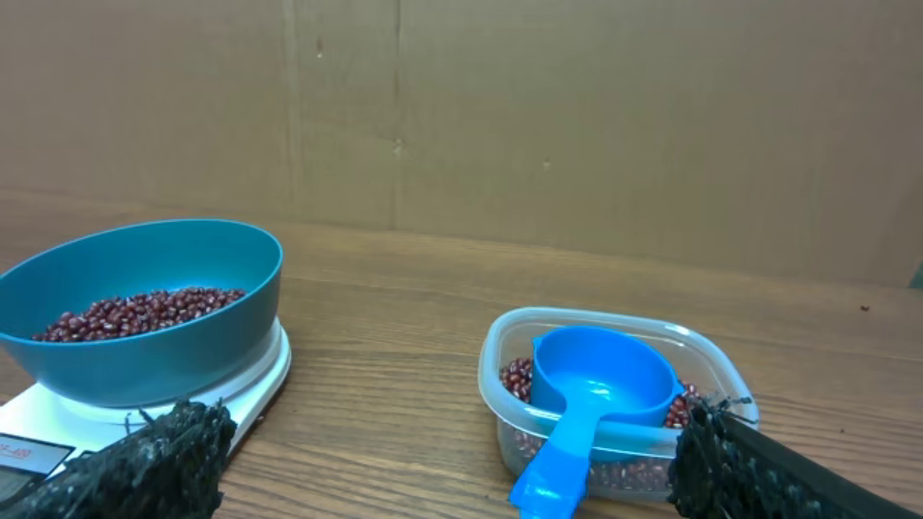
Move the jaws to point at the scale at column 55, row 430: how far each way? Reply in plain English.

Roughly 24.7 cm to the left and 14.3 cm down.

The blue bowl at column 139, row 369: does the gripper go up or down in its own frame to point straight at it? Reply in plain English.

In the gripper's own frame, the vertical direction toward the blue bowl at column 139, row 369 is down.

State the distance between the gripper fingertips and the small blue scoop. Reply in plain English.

Around 25.7 cm, I'd say.

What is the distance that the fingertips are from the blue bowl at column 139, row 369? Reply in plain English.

My estimate: 23.6 cm.

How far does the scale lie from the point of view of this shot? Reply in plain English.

28.4 cm, roughly.

